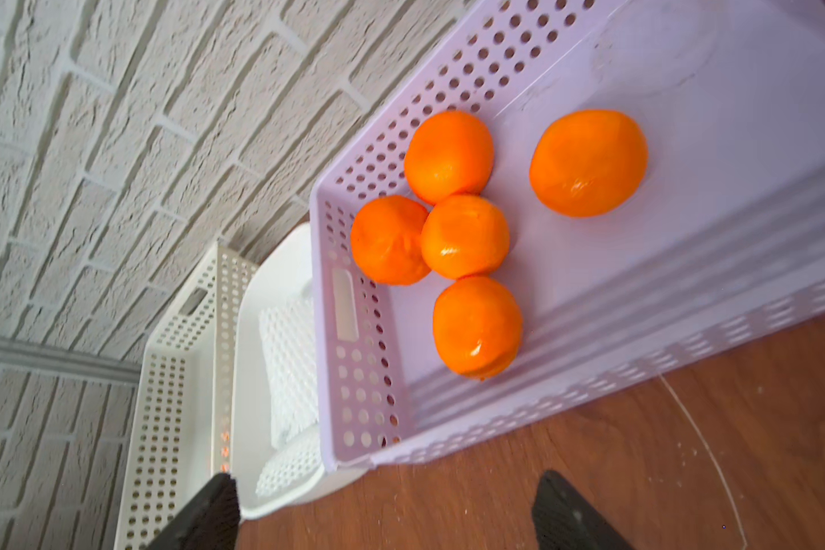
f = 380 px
| the bare orange at (476, 312) left or right of hand | right |
| the lilac basket at (773, 55) lateral position vs fingertips | right: 20.7 cm |
| forward reach from fingertips to the bare orange at (476, 312) | 14.4 cm |
| forward fingertip travel left to the lilac basket at (773, 55) | 17.4 cm |
